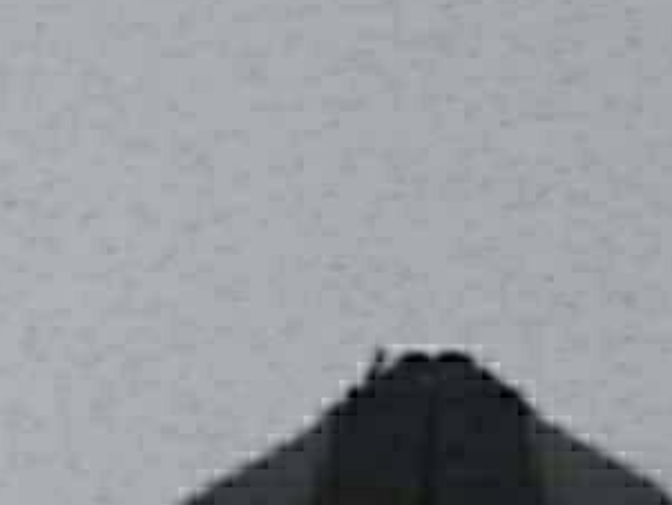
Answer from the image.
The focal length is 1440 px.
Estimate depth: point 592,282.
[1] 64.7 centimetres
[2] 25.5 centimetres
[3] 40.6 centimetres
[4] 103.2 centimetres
3
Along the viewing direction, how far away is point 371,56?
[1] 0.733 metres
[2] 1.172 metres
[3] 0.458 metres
3
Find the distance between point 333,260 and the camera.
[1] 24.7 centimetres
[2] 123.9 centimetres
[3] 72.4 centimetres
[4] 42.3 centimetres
4
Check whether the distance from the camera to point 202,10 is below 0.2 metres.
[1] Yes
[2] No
2
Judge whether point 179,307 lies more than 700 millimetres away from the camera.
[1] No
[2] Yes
1
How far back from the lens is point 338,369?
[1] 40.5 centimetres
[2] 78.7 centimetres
1
